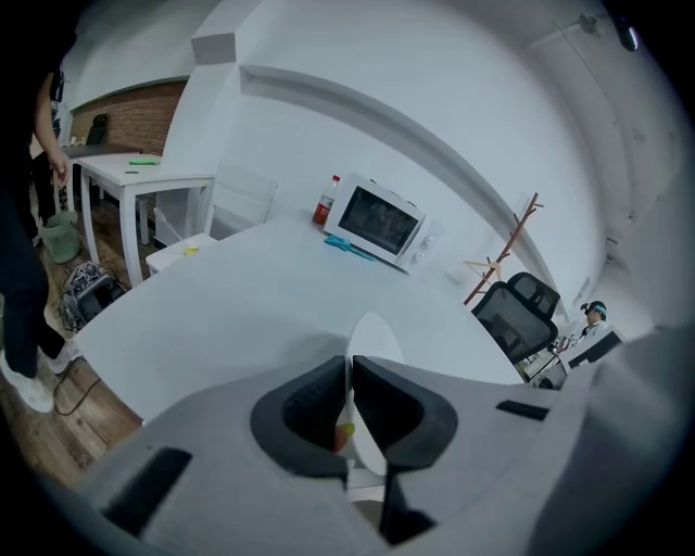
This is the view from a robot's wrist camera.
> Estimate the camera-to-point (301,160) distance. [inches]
About 34.1 inches.
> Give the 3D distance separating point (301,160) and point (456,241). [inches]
About 47.9 inches.
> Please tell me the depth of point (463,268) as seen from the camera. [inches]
About 46.6 inches.
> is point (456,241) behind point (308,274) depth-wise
Yes.
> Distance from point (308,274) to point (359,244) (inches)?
About 13.4 inches.
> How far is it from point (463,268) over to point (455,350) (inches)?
About 44.0 inches.
